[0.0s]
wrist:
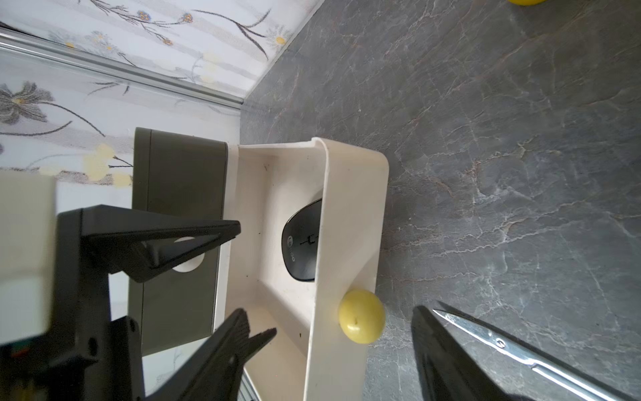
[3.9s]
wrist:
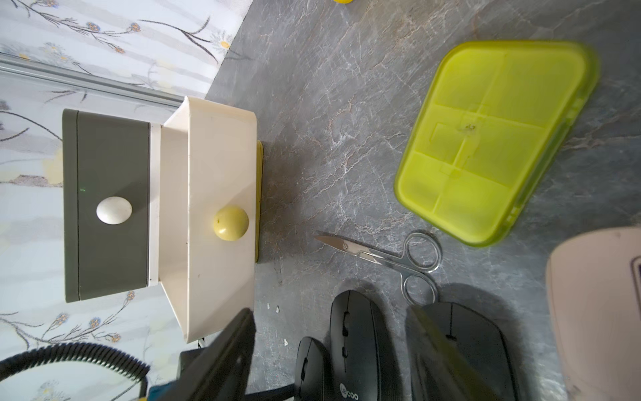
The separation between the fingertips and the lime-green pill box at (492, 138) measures 11.6 cm.
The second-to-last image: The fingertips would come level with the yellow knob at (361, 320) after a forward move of 2.2 cm.
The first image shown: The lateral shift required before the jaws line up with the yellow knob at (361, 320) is 2.0 cm right.
